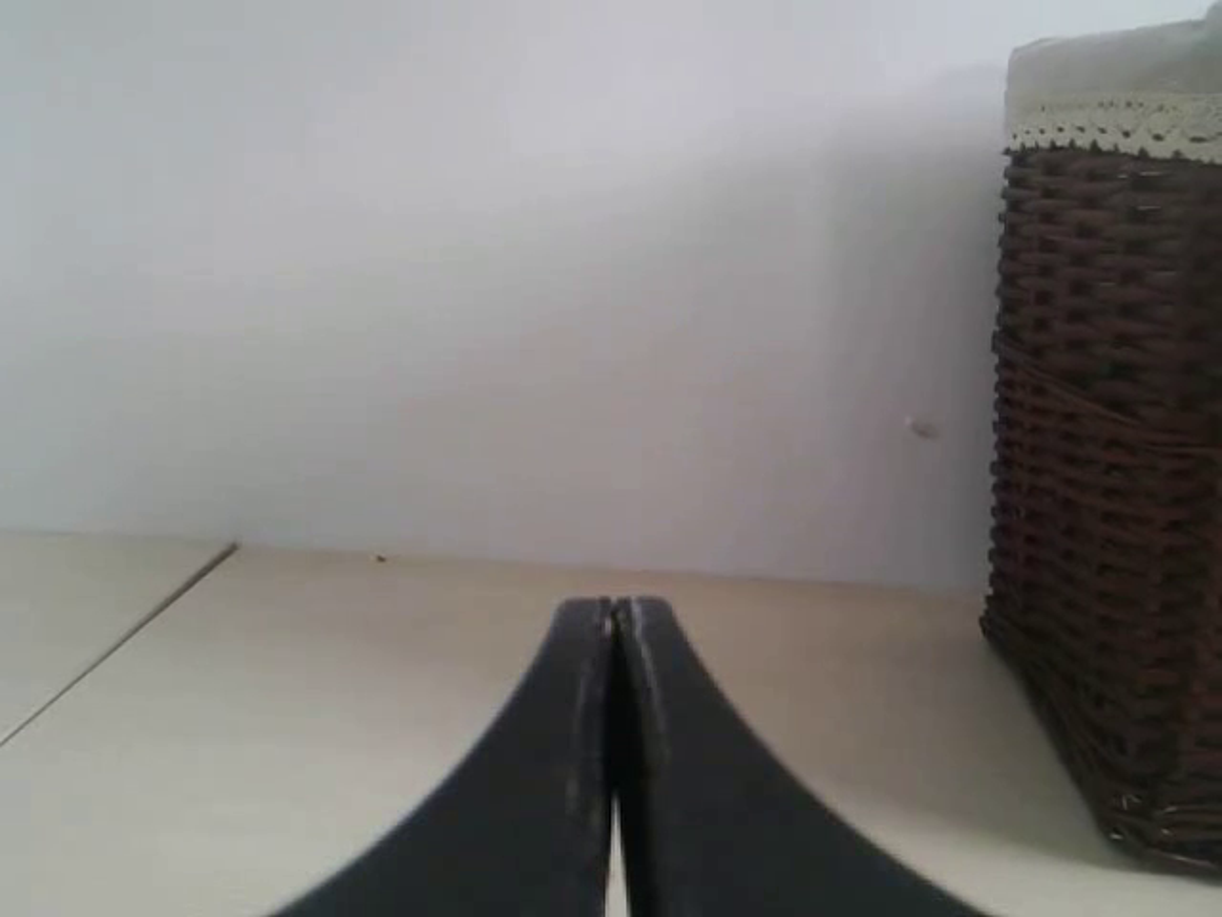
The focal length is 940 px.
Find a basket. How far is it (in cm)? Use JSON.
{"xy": [1104, 591], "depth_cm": 43.3}
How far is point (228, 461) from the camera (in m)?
0.710
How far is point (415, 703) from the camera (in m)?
0.540
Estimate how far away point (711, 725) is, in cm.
8.5
